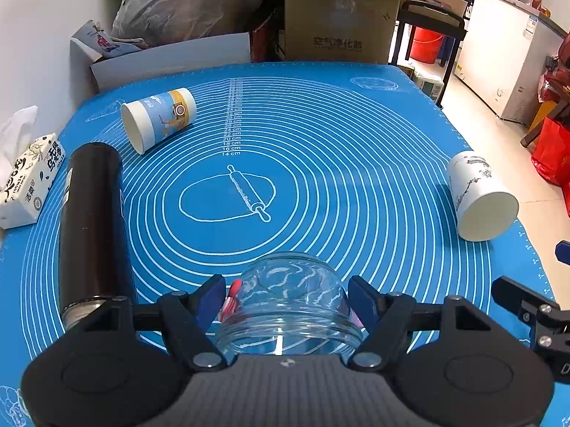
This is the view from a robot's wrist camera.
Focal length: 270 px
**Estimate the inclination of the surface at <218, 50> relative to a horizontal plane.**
about 88 deg

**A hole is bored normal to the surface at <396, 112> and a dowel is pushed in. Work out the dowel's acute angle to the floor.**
about 90 deg

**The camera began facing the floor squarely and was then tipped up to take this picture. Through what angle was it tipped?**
about 37 deg

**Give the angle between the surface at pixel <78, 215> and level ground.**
about 8 deg

